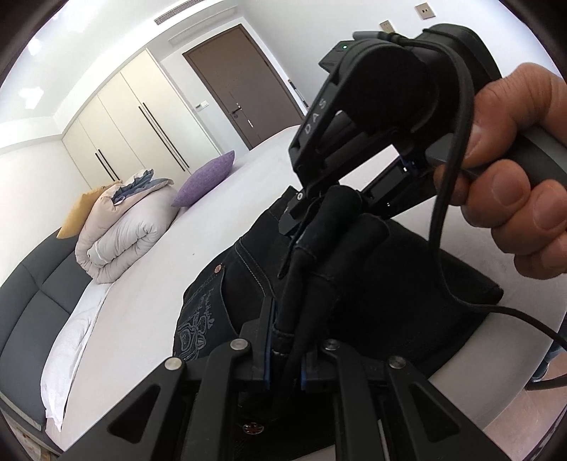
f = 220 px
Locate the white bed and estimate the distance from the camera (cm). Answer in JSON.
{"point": [149, 284], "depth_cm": 54}
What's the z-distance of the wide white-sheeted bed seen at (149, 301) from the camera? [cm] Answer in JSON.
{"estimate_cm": 44}
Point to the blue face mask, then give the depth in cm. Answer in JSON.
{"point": null, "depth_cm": null}
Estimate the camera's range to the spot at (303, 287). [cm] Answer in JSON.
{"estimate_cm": 8}
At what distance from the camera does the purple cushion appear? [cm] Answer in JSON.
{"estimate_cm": 101}
